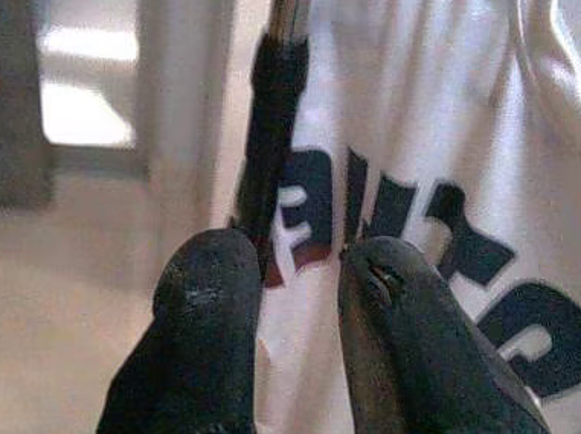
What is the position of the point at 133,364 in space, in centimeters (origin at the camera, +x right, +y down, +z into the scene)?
(-1.8, 1.7, 7.2)

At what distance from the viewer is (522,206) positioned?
31.6cm

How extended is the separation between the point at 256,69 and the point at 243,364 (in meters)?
0.287

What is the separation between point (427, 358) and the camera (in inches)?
2.64

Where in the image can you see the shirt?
[475, 156]

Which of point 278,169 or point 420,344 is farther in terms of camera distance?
point 278,169

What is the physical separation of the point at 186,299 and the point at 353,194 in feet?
1.079

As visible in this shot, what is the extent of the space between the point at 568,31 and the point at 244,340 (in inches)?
12.96

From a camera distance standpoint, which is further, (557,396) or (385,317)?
(557,396)

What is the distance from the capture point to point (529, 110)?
0.303 m

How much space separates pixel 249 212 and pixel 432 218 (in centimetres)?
11.4

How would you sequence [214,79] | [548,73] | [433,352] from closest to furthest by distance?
[433,352], [548,73], [214,79]

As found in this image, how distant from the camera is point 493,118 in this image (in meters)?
0.313

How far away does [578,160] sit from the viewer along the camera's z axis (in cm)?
29.4

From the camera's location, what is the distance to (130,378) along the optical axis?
0.227ft

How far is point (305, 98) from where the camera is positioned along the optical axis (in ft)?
1.235

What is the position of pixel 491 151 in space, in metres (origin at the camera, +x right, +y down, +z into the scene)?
(0.099, -0.032, 0.315)

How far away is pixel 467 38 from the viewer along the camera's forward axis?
31.1 cm
